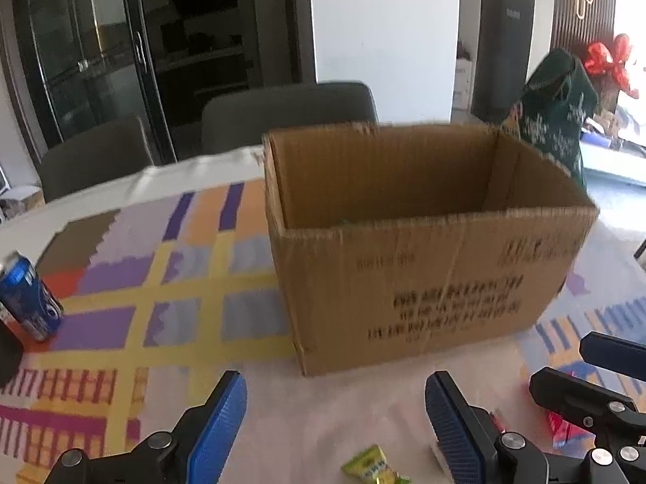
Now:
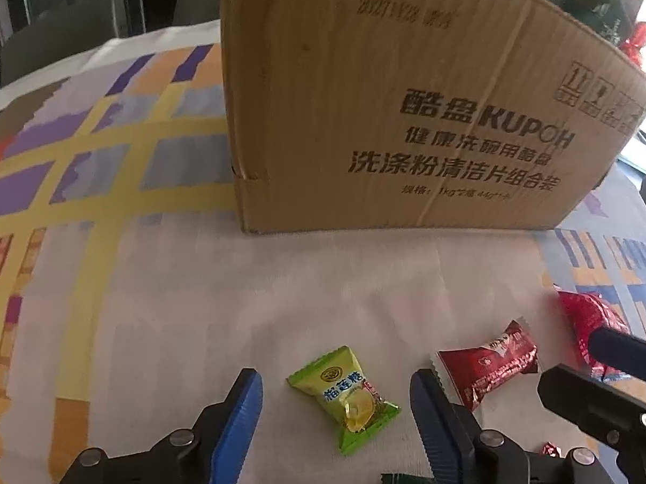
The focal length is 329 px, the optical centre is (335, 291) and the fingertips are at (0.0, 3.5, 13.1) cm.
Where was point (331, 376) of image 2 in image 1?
[367, 464]
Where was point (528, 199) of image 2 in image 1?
[501, 319]
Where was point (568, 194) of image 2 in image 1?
[535, 305]
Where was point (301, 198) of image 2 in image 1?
[340, 355]
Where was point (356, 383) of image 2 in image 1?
[382, 467]
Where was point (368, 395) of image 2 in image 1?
[390, 473]
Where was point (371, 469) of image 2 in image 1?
out of view
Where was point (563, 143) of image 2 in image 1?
[516, 284]
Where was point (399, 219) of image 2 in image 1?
[408, 353]
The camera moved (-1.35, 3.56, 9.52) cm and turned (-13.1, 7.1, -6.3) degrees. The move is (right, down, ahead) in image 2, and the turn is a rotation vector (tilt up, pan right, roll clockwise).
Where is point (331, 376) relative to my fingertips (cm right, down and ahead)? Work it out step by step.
Same point in image 1: (367, 464)
Lens distortion: too large to triangulate
Estimated depth ≈ 13.6 cm
Right of the camera = (x − centre x) × depth ÷ focal length = (331 − 335) × 13.6 ÷ 329 = -0.2 cm
Down from the camera = (y − centre y) × depth ÷ focal length = (376 − 291) × 13.6 ÷ 329 = 3.5 cm
From the fingertips = (right, down, depth) − fingertips = (-0.2, 3.5, 13.6) − (0.0, 3.5, 13.1) = (-0.2, 0.0, 0.5) cm
Between the fingers? yes
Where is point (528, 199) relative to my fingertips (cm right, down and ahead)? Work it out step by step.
Same point in image 1: (501, 319)
Lens distortion: too large to triangulate
Estimated depth ≈ 17.6 cm
Right of the camera ≈ 12.2 cm
Down from the camera ≈ -5.8 cm
From the fingertips = (right, down, depth) − fingertips = (12.2, -5.8, 17.6) − (0.0, 3.5, 13.1) = (12.2, -9.3, 4.5) cm
Between the fingers? no
